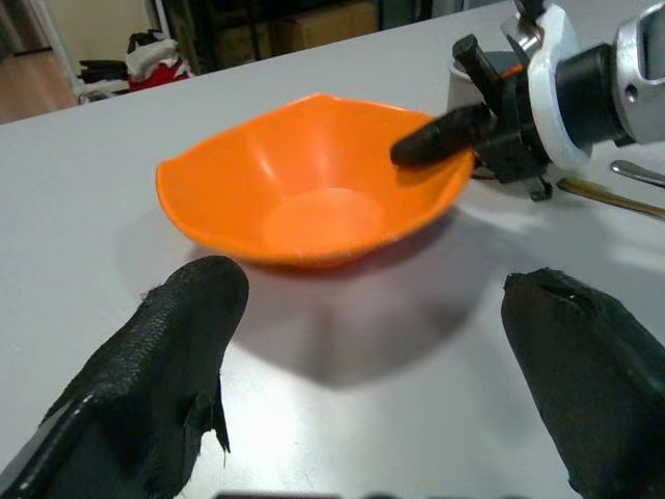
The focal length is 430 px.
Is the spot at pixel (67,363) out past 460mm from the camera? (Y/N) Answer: N
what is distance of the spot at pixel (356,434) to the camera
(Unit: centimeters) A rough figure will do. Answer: 20cm
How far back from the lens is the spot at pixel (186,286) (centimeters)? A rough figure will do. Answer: 8cm
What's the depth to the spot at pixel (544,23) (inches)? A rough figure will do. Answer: 9in
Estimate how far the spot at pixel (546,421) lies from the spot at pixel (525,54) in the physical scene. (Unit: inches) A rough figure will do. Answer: 9in
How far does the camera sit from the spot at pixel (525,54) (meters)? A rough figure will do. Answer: 0.25m
